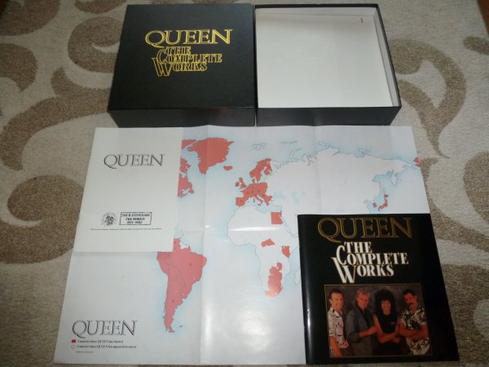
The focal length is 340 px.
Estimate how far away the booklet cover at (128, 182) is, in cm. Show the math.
Opposite edges: (128, 128), (128, 252)
Actual size ~ 27.6 cm
Size in pixels = 252 - 128 = 124 px
Distance = focal length * actual size / size in pixels = 340 * 27.6 / 124 = 75.7 cm
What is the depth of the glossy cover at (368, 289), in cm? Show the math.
Opposite edges: (301, 290), (446, 290)
Actual size ~ 28.5 cm
Size in pixels = 446 - 301 = 145 px
Distance = focal length * actual size / size in pixels = 340 * 28.5 / 145 = 66.8 cm
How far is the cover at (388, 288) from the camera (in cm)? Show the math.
Opposite edges: (301, 288), (445, 288)
Actual size ~ 28.6 cm
Size in pixels = 445 - 301 = 144 px
Distance = focal length * actual size / size in pixels = 340 * 28.6 / 144 = 67.5 cm
